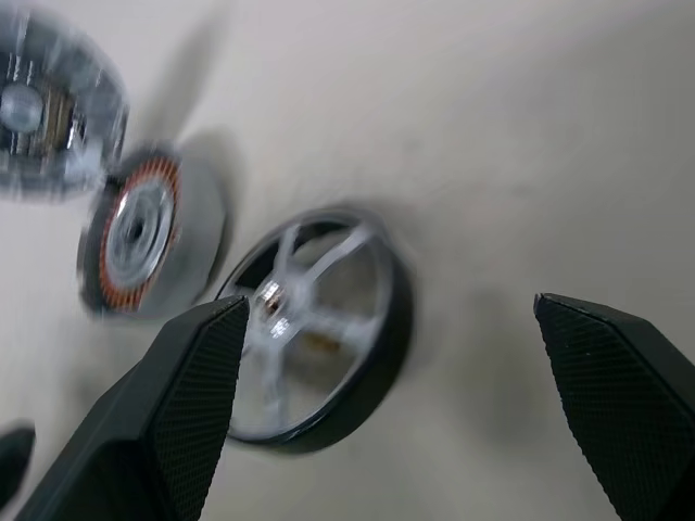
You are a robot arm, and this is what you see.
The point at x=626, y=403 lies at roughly 7.0 centimeters from the camera.
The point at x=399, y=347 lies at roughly 13.6 centimeters from the camera.
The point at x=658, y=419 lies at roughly 6.3 centimeters from the camera.
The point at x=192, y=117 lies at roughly 25.3 centimeters from the camera.
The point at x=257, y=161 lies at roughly 20.9 centimeters from the camera.
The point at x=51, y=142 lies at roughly 22.0 centimeters from the camera.
